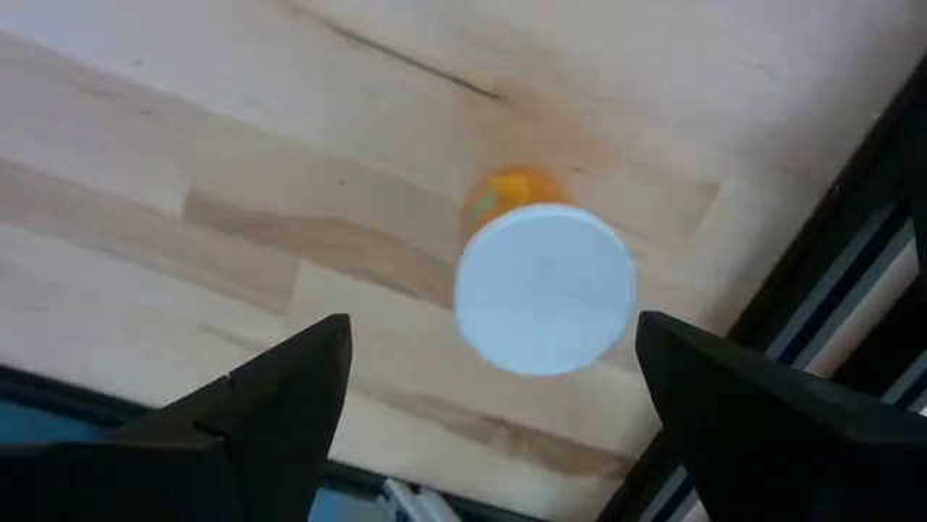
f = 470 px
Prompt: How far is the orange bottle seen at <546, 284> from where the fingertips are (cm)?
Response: ~1.5 centimetres

